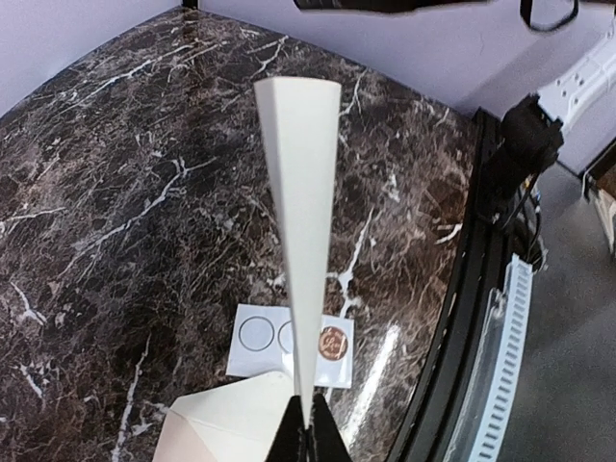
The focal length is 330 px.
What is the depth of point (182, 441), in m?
0.225
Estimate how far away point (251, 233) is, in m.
0.339
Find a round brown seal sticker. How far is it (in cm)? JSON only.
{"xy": [332, 341], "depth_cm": 29.2}
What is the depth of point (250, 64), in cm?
50.2
